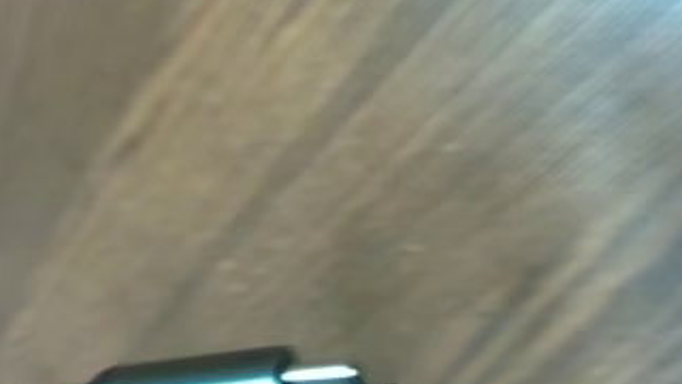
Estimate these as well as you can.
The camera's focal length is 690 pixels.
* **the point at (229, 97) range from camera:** 0.28m
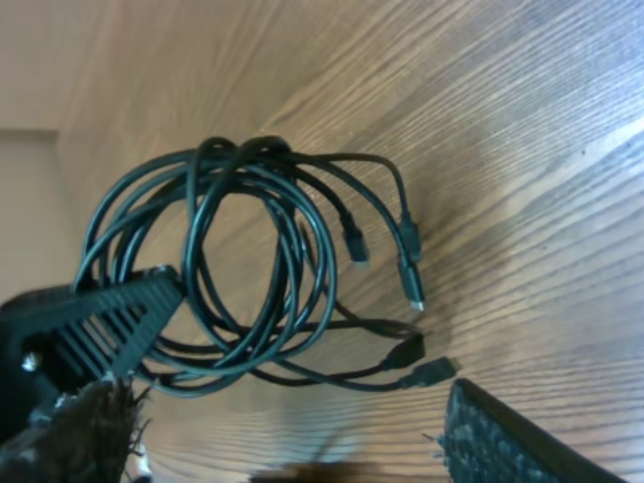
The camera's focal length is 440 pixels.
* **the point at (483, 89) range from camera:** 0.29m
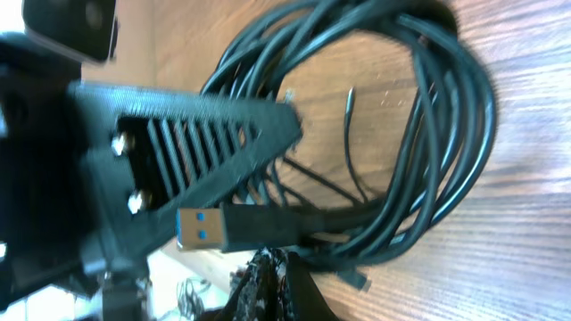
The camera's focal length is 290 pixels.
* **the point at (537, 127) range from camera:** 0.23m
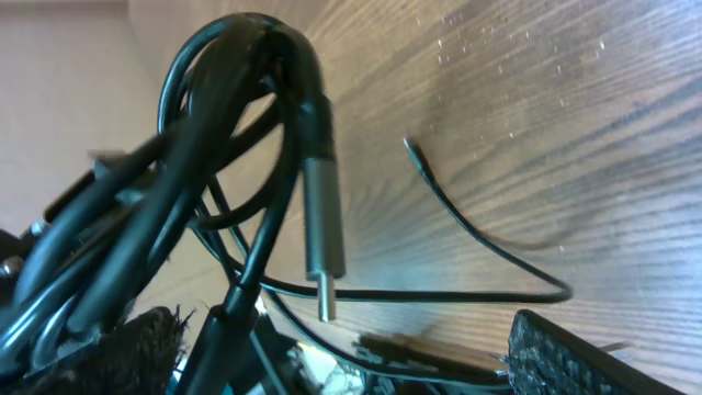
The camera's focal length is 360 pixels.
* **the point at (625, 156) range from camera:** 0.19m
